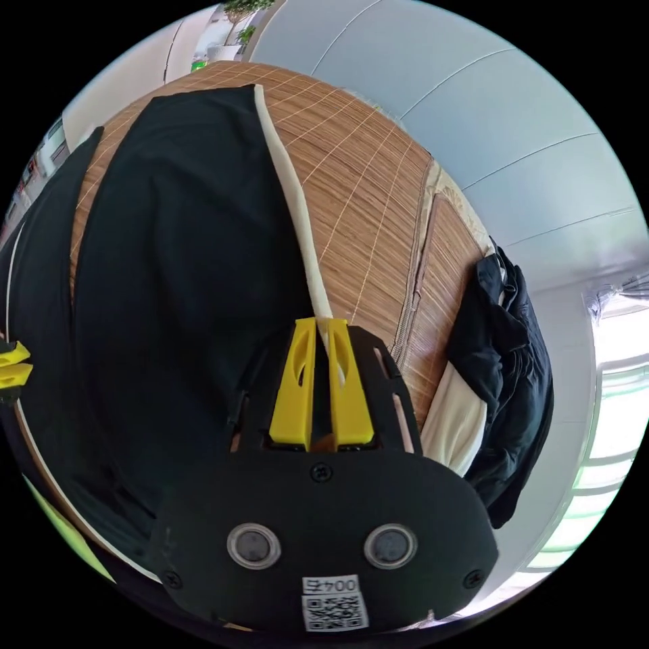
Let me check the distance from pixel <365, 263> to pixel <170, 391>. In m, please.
About 0.258 m.
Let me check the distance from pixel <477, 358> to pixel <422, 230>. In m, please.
About 0.250 m.
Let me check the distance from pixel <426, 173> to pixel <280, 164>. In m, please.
About 0.399 m.
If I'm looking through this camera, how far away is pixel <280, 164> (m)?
About 0.183 m.
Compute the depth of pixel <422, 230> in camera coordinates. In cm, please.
About 30.3 cm.
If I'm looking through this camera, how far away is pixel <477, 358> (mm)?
About 244 mm.
